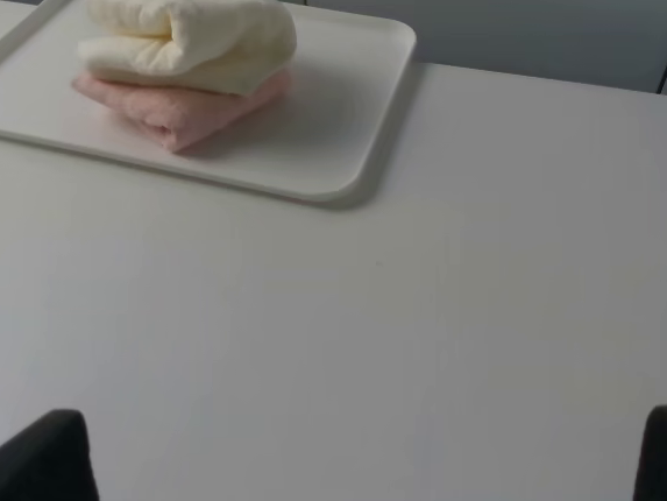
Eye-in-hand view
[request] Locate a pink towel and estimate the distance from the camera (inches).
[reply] <182, 110>, 21.0 inches
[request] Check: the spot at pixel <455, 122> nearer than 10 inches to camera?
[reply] No
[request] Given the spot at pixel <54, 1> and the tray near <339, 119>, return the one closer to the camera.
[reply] tray near <339, 119>
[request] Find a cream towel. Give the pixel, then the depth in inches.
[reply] <187, 40>, 19.4 inches
